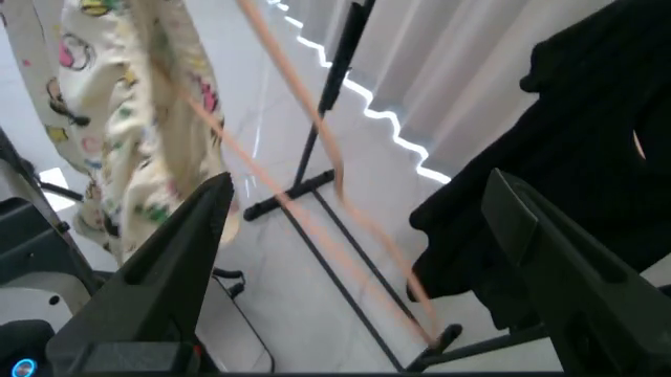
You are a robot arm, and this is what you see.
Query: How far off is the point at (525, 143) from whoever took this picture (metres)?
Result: ~0.604 m.
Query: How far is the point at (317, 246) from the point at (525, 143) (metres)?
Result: ~0.774 m.
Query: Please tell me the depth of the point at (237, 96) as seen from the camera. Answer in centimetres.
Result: ~144.1 cm.
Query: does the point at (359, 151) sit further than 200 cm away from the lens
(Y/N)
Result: N.
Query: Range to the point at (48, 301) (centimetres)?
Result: ~28.0 cm.
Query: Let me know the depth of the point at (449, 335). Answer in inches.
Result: ~44.4 in.
